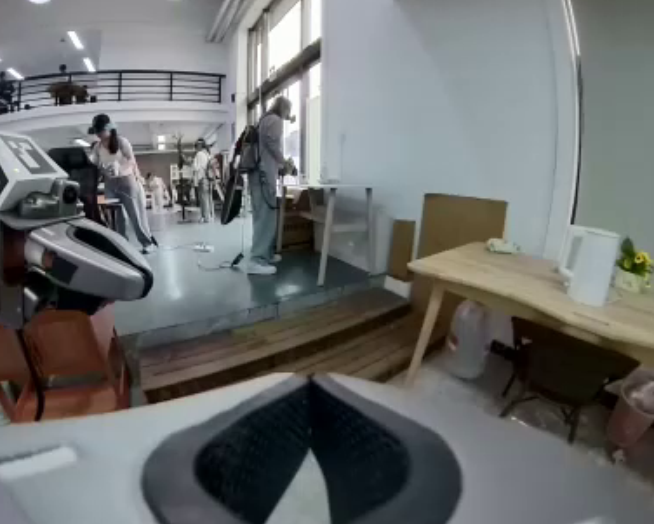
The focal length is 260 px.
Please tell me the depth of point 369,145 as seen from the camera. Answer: around 7.5 ft
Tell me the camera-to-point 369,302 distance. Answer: around 6.5 ft
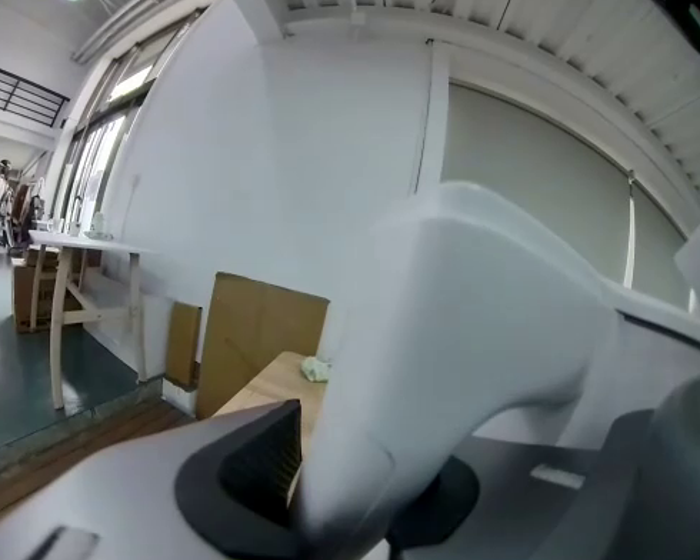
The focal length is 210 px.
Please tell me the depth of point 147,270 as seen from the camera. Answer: around 3.5 ft
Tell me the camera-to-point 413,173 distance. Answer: around 3.2 ft
